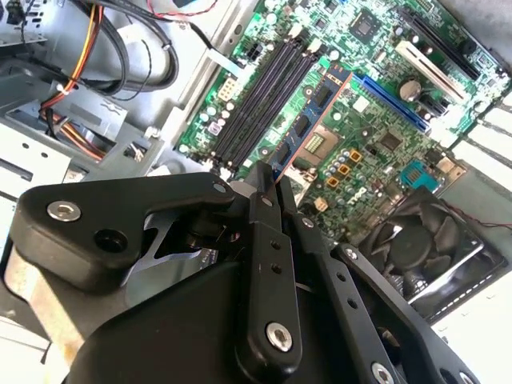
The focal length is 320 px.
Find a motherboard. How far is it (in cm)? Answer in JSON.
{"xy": [422, 82], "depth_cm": 30.3}
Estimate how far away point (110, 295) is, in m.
0.067
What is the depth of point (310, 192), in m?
0.363
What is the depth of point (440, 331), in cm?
24.5
